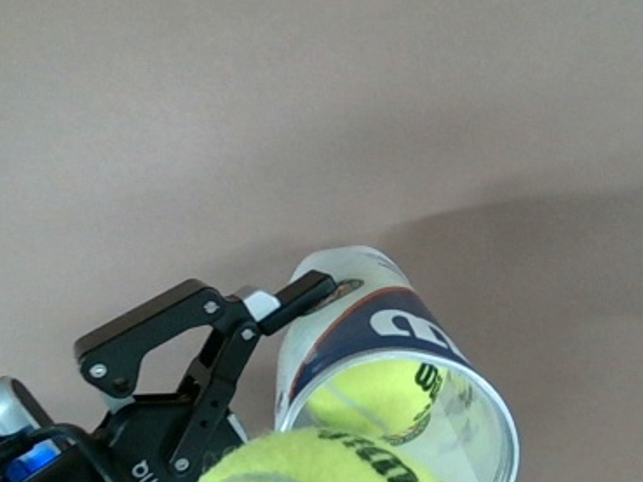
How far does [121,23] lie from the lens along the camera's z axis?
0.446 meters

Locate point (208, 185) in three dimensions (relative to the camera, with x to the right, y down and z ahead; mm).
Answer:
(-74, -36, 457)

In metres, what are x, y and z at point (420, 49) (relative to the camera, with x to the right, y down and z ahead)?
(0.056, -0.106, 0.385)

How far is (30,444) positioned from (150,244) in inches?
10.62

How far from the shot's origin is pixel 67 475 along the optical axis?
192 millimetres

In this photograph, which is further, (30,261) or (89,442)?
(30,261)

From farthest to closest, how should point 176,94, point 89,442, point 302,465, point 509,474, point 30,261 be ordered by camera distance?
1. point 30,261
2. point 176,94
3. point 509,474
4. point 89,442
5. point 302,465

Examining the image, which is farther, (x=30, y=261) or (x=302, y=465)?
(x=30, y=261)

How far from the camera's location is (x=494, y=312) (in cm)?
41.2

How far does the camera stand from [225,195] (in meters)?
0.455

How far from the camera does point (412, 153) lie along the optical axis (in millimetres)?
403

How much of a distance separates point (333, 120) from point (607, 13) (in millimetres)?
160

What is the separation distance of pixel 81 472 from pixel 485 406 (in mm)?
139

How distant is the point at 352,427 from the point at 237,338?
0.266 ft

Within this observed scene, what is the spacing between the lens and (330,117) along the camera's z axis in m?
0.415

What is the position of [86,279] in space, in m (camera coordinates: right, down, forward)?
(-0.174, 0.029, 0.512)

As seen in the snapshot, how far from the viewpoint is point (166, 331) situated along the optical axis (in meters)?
0.209

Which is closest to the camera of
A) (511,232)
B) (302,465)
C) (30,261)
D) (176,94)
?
(302,465)

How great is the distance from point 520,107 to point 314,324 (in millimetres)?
202

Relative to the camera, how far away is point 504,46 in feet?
1.209

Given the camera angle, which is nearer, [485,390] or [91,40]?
[485,390]

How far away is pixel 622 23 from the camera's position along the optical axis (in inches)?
13.59

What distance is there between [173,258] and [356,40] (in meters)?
0.197
